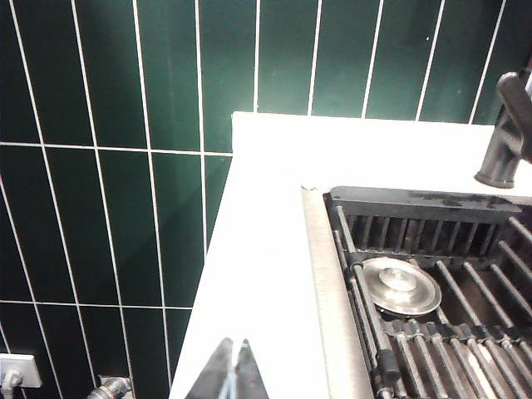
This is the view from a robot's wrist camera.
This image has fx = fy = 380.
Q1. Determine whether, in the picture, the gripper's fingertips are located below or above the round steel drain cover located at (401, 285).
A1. Below.

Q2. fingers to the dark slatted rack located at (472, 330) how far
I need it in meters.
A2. Around 0.331 meters.

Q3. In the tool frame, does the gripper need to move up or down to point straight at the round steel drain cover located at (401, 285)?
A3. Down.

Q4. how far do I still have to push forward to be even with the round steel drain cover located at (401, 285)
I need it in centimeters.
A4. Around 22.6 centimeters.

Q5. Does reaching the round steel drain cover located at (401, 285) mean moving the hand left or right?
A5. Right.

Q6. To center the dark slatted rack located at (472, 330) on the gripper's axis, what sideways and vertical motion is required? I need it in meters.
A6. Right 0.192 meters, then down 0.196 meters.

